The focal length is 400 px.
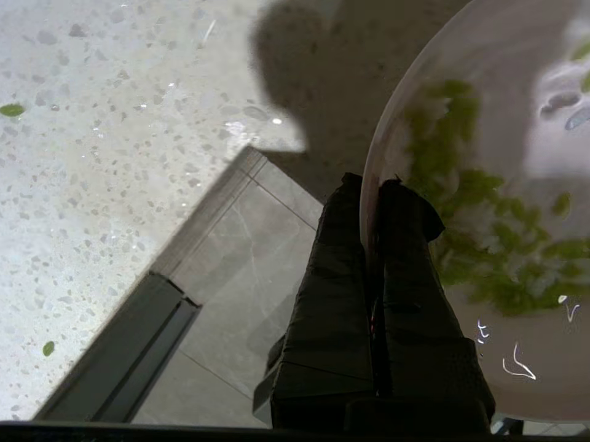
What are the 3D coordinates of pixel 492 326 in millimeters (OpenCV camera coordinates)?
(80, 42, 155)

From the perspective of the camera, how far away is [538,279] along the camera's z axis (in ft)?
0.502

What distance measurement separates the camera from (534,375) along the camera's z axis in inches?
5.97

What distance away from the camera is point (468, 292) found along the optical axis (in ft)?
0.508

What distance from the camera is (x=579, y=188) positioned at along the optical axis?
0.146 meters

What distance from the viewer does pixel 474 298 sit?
0.509 ft

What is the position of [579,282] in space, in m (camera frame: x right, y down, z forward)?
(0.115, 0.025, 0.152)

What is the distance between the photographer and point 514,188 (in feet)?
0.483

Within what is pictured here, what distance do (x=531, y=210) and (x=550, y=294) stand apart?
0.036 m

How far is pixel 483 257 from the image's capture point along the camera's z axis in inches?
5.98

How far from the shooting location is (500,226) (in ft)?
0.490

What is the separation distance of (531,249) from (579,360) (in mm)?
49

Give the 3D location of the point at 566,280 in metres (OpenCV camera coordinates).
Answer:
(0.110, 0.024, 0.153)

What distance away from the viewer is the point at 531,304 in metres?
0.155
